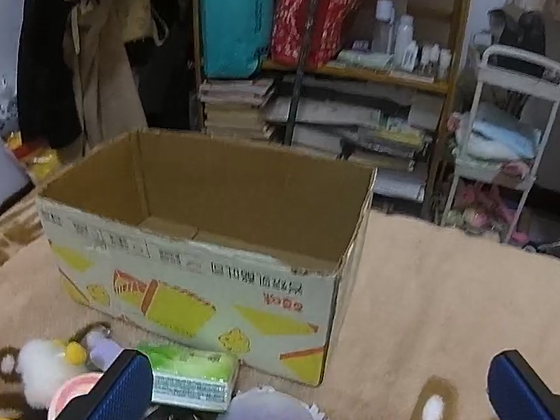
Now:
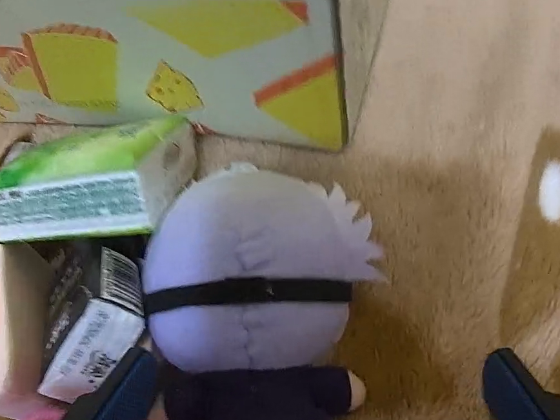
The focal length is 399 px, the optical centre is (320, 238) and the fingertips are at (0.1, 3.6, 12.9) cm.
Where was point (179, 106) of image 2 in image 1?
[234, 348]
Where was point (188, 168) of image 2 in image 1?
[234, 381]
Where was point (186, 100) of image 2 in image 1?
[240, 347]
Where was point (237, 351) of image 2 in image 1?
out of view
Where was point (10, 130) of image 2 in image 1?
[88, 311]
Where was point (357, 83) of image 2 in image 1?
[329, 352]
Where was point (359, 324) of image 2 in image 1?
out of view
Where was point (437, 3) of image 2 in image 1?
[379, 297]
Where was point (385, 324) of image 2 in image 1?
out of view
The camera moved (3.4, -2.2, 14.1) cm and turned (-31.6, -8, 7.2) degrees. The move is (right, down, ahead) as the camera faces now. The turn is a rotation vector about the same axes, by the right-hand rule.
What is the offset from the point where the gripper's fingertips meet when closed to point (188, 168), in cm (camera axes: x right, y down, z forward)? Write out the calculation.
Same point in image 1: (234, 381)
Lens distortion: small
Without the rotation = (234, 381) rotated by (31.6, 8, -7.2) degrees = (298, 159)
Disparity in x = 298 − 188 = 110 px
Pixels from centre = 298 − 320 = -22 px
Depth = (focal length × move right − pixels from centre × move ahead) ÷ disparity = (399 × 3.4 − (-22) × 14.1) ÷ 110 = (1356.6 − (-310.2)) ÷ 110 = 1666.8 ÷ 110 = 15.2 cm
Right of the camera ≈ -5.3 cm
Down from the camera ≈ -2.8 cm
Offset = (right, down, depth) − fingertips = (-5.3, -2.8, 15.2) − (0.1, 3.6, 12.9) = (-5.4, -6.4, 2.3) cm
If I closed now, would that point be between the fingertips? no
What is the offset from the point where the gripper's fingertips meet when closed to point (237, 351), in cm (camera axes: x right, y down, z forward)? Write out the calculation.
Same point in image 1: out of view, so can't triangulate
Depth by eye ≈ 10.5 cm
Right of the camera ≈ -2.3 cm
Down from the camera ≈ 3.1 cm
Offset = (right, down, depth) − fingertips = (-2.3, 3.1, 10.5) − (0.1, 3.6, 12.9) = (-2.4, -0.5, -2.4) cm
If I closed now, would that point be between the fingertips? maybe
